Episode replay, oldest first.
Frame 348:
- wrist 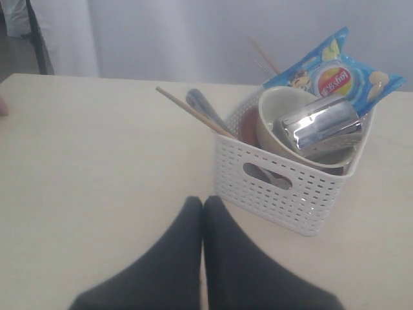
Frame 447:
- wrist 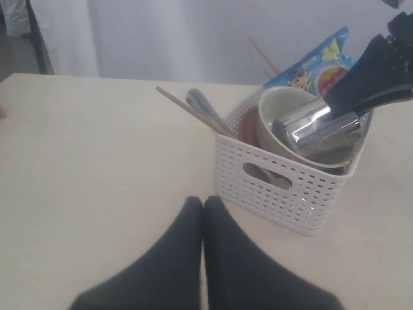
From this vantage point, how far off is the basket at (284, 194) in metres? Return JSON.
{"result_m": 0.336}

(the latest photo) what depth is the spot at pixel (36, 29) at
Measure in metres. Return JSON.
{"result_m": 0.934}

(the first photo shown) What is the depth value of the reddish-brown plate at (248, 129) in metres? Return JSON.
{"result_m": 0.376}

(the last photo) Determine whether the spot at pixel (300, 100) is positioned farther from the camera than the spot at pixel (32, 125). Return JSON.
{"result": false}

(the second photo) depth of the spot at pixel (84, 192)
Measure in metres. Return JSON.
{"result_m": 0.400}

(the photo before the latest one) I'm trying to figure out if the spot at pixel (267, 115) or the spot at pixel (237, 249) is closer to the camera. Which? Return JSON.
{"result": "spot at pixel (237, 249)"}

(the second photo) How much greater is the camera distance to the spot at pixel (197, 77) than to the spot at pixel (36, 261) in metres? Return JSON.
{"result_m": 0.590}

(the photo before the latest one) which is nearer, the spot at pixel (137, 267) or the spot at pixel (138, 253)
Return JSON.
{"result": "spot at pixel (137, 267)"}

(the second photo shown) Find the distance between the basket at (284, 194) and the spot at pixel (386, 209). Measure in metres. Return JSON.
{"result_m": 0.174}

